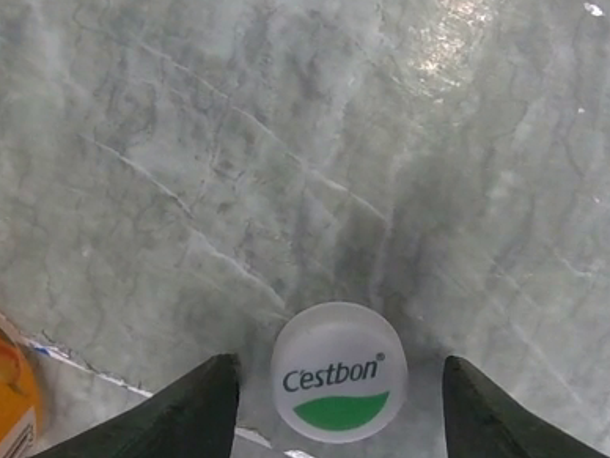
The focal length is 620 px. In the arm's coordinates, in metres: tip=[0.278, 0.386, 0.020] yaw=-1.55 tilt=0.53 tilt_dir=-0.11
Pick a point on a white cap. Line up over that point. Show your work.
White cap: at (338, 364)
Going straight down, the gripper lands at: (337, 370)
Gap right in the picture: about 0.000 m
Gap up in the picture: about 0.006 m
Picture right, in the arm's axes = (cos(yaw), sin(yaw)) = (cos(-1.55), sin(-1.55)) = (0.021, -1.000)
Picture up, in the arm's axes = (-sin(yaw), cos(yaw)) = (1.000, 0.021)
Move = gap right * picture right + gap up * picture up = 0.000 * (0.021, -1.000) + 0.006 * (1.000, 0.021) = (0.006, 0.000) m
Target = tip + move = (0.278, 0.386) + (0.006, 0.000) = (0.284, 0.386) m
Length of the move = sqrt(0.006^2 + 0.000^2) = 0.006 m
Lined up before moving (within 0.02 m)? 0.006 < 0.02, so yes
